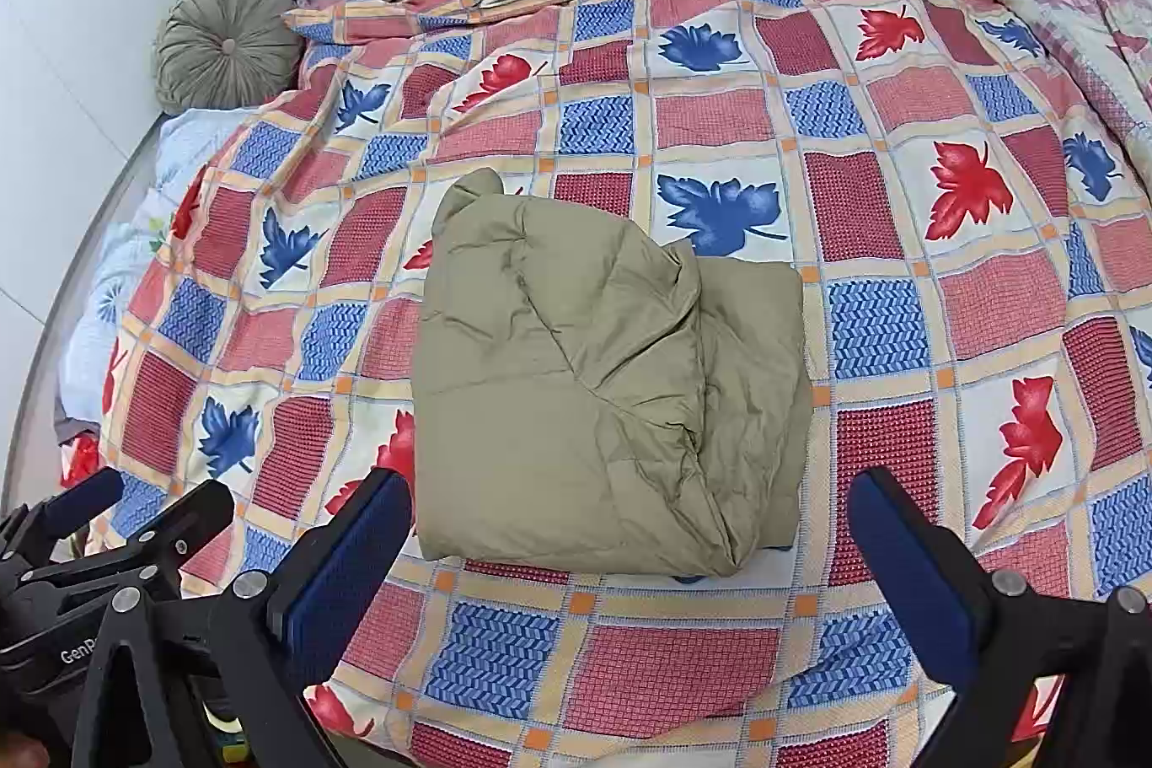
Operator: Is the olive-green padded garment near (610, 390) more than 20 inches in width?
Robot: No.
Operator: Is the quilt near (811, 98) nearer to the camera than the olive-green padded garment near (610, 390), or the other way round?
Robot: The olive-green padded garment.
